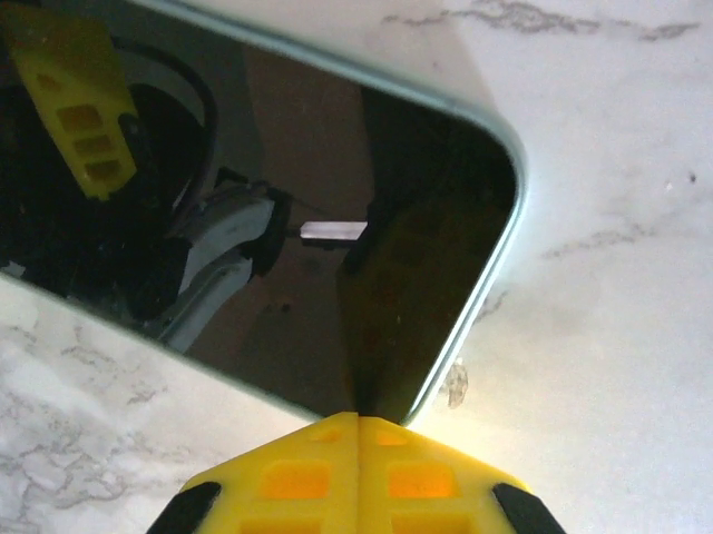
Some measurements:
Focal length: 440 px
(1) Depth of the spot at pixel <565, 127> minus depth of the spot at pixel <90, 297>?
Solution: -4.0 cm.
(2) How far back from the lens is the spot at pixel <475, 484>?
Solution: 6.4 cm.
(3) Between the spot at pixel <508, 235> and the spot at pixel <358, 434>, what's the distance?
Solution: 4.7 cm.
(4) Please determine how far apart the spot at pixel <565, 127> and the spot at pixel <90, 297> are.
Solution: 11.7 cm.
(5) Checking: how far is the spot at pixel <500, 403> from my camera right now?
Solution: 9.6 cm.
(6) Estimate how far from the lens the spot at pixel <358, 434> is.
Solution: 8.0 cm.
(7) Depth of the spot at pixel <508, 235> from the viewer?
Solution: 8.3 cm.
